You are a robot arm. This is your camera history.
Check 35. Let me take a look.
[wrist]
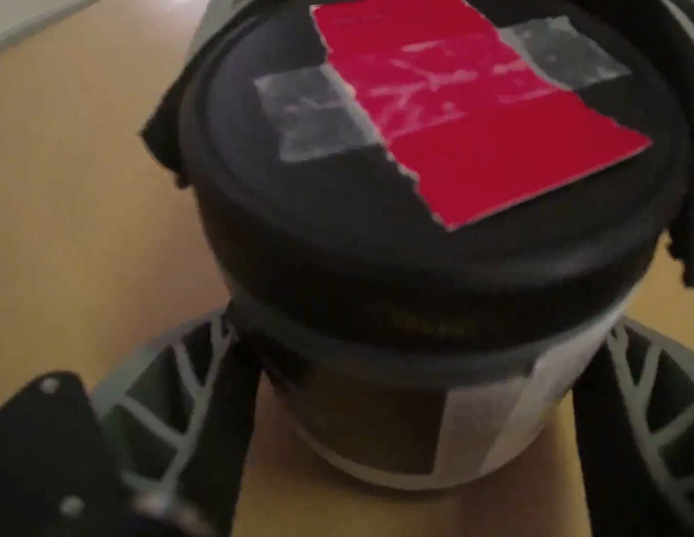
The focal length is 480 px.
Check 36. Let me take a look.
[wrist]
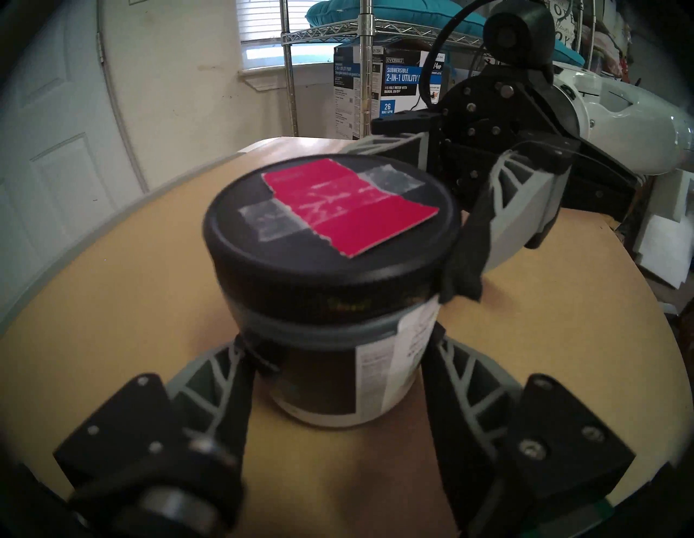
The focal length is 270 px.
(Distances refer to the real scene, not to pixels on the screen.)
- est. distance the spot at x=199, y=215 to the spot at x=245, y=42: 93.9 centimetres.
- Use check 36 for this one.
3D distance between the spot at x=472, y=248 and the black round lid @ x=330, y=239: 3.9 centimetres.
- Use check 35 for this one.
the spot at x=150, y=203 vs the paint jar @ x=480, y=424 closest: The paint jar @ x=480, y=424.
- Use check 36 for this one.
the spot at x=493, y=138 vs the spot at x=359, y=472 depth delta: 4.4 centimetres.
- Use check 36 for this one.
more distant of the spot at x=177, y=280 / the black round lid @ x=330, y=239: The spot at x=177, y=280.
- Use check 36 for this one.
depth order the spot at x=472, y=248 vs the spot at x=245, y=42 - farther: The spot at x=245, y=42.
